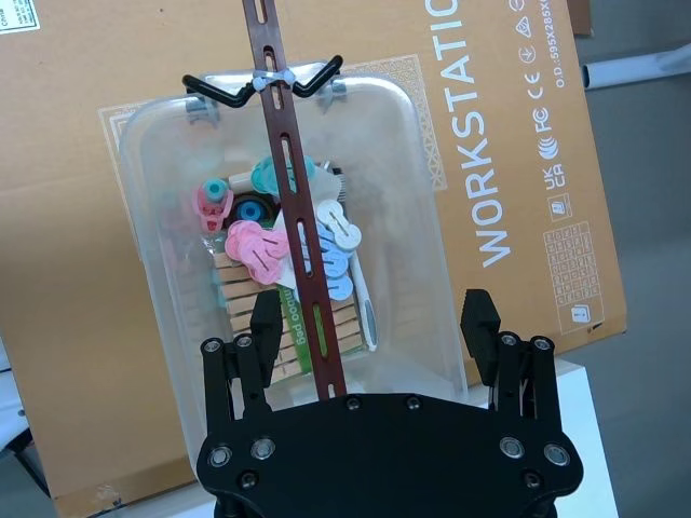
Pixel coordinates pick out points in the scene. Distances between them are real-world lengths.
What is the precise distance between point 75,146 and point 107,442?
0.282 meters

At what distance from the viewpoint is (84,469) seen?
1.306ft

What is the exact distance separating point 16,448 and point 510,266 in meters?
0.768

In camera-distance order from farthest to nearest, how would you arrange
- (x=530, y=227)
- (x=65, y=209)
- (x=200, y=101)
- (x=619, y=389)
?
(x=619, y=389) > (x=530, y=227) > (x=65, y=209) > (x=200, y=101)

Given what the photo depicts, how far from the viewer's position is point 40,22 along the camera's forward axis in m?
0.382

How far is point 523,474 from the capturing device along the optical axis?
102 millimetres

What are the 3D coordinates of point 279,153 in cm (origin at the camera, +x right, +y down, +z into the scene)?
(-3.8, -6.3, 25.3)

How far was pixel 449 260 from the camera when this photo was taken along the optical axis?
46.7 centimetres

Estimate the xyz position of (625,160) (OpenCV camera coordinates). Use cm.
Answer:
(74.8, -26.4, 111.2)

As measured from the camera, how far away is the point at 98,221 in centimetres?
39.6

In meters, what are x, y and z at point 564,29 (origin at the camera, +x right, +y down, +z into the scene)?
(0.259, -0.271, 0.493)

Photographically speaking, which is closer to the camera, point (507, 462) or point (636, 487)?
point (507, 462)

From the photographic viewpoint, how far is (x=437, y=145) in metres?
0.459

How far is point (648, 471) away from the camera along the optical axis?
1.135 metres

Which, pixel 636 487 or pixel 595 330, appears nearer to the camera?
pixel 595 330

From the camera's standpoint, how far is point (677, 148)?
1150mm

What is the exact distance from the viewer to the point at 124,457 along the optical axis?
405mm

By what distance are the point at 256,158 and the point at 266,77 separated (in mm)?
171

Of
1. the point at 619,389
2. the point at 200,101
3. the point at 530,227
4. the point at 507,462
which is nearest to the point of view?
the point at 507,462

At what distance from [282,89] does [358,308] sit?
249 mm

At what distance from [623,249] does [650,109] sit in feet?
1.288

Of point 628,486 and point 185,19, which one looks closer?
point 185,19

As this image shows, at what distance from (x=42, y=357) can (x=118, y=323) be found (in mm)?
72
